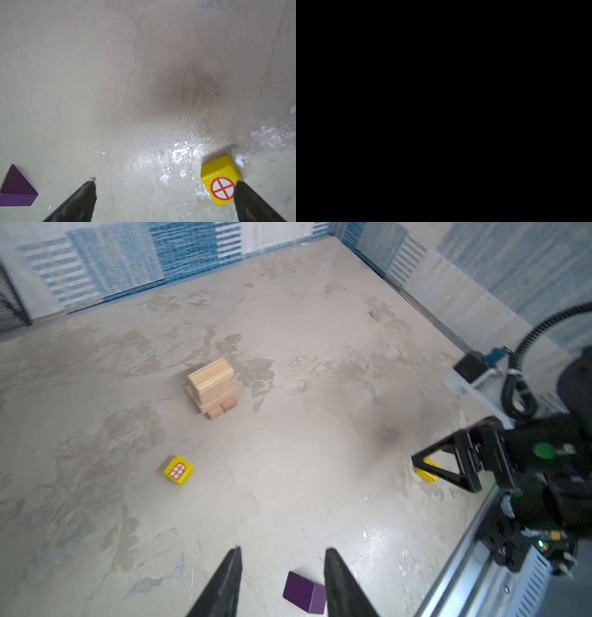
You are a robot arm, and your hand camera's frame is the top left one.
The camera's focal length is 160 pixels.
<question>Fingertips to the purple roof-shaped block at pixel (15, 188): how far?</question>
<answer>Roughly 24.1 centimeters.</answer>
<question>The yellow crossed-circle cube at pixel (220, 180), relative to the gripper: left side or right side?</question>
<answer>It's right for the yellow crossed-circle cube at pixel (220, 180).</answer>
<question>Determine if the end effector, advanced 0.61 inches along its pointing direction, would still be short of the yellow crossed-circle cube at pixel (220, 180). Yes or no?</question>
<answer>yes</answer>
